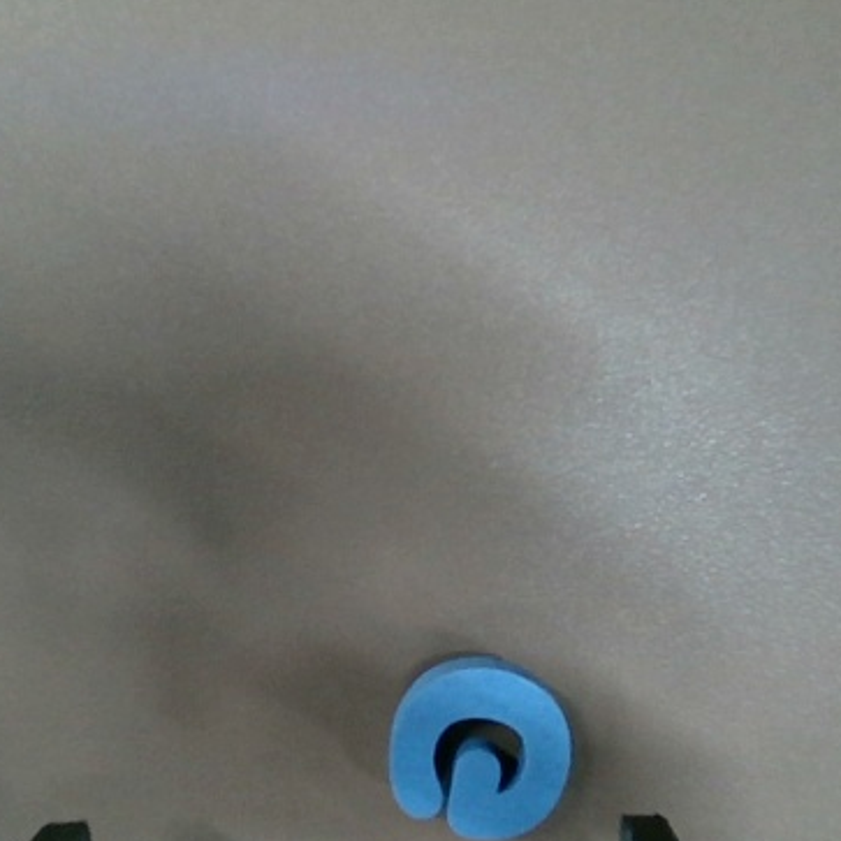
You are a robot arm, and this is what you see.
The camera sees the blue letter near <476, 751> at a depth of 15.4 centimeters.
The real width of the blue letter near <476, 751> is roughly 3.3 centimeters.
